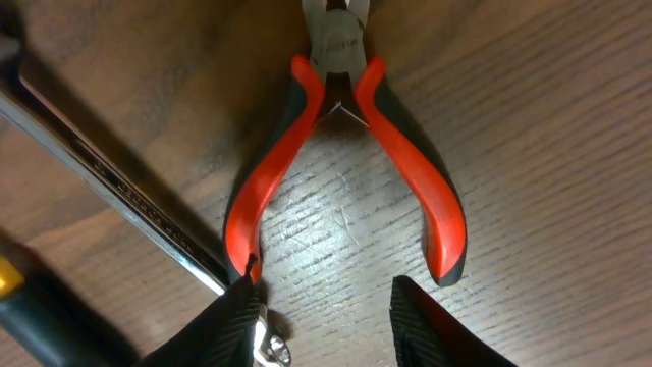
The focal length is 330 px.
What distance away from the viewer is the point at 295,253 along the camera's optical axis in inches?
4.88

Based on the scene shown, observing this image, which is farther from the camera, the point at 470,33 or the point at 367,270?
the point at 367,270

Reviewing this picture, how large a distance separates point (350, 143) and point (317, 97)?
0.022 m

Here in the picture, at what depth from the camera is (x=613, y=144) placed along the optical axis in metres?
0.103

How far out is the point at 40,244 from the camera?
0.124 meters

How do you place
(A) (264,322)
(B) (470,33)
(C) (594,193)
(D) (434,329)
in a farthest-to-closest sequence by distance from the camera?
(A) (264,322)
(C) (594,193)
(B) (470,33)
(D) (434,329)

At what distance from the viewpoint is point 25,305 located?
12.1 centimetres

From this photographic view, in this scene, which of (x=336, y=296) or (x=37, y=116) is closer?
(x=37, y=116)

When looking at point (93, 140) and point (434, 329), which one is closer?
point (434, 329)

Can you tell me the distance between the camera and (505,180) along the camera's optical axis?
11.0 cm

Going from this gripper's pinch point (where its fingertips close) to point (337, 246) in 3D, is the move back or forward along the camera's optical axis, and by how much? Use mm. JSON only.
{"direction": "forward", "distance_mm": 27}

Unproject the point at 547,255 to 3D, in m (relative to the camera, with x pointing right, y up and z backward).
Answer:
(0.084, -0.027, -0.122)

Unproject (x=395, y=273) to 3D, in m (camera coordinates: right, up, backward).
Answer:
(0.028, -0.035, -0.127)

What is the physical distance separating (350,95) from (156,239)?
7.7 centimetres

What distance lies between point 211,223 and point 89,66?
6.1 cm

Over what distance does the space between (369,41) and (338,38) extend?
1.2 centimetres

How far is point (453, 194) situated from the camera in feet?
0.332

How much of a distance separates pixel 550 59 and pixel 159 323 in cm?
17.2

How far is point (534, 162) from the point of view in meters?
0.107

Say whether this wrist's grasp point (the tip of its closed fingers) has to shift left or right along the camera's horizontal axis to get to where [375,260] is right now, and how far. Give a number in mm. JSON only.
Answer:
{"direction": "right", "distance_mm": 20}

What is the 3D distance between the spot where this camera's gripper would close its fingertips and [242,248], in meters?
0.032

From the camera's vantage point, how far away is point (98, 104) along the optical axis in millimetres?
101

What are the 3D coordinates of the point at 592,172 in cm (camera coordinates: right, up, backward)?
(8.9, 0.3, -10.8)

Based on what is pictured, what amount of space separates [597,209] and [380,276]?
0.079 meters

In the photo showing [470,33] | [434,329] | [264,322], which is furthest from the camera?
[264,322]

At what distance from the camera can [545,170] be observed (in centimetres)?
10.8

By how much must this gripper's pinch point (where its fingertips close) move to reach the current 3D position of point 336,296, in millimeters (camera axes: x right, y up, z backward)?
(6, -11, -38)
